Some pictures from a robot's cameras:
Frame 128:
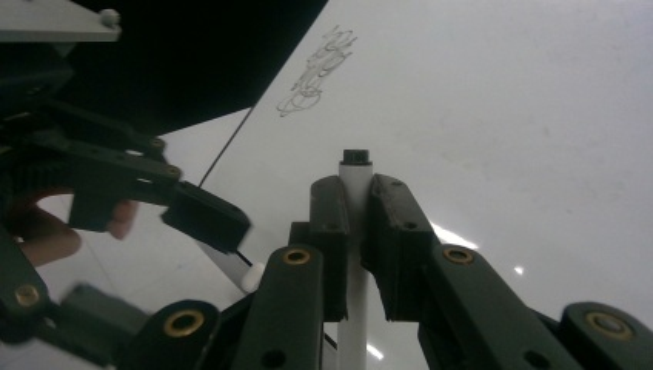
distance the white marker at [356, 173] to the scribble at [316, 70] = 23.1 centimeters
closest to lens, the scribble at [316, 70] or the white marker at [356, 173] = the white marker
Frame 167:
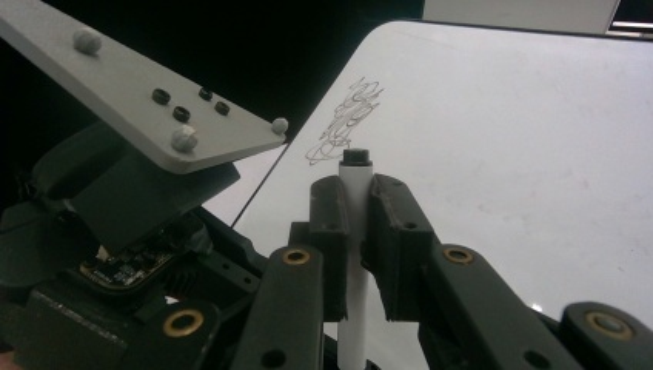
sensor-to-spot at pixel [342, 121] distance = 32.5 centimeters
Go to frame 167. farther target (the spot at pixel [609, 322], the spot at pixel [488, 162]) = the spot at pixel [488, 162]
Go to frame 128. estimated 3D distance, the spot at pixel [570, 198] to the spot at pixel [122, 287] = 32.6 centimeters
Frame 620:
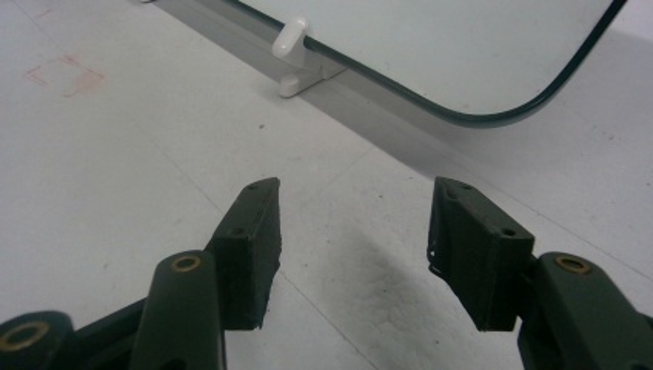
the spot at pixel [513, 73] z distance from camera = 12.4 centimeters
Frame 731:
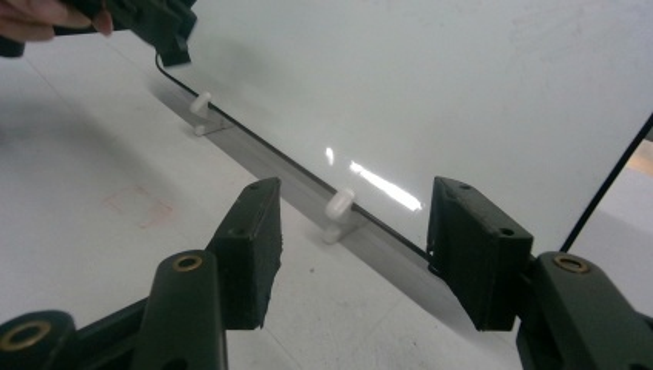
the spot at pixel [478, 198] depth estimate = 8.5 centimeters
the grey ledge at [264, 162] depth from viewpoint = 29.0 centimeters
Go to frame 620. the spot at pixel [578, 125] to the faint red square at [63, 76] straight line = 29.4 centimeters
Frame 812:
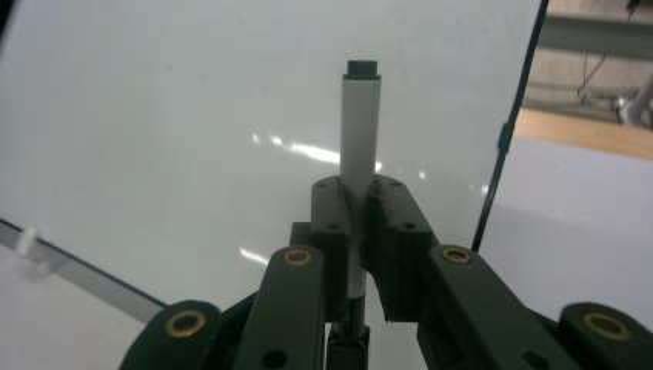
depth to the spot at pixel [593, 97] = 164.3 centimeters
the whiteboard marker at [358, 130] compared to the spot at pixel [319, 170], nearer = the whiteboard marker at [358, 130]
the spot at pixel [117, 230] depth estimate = 21.9 centimeters
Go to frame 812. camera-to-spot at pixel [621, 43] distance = 137.4 centimeters
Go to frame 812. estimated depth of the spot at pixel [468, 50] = 16.8 centimeters
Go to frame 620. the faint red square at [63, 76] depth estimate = 20.1 centimeters
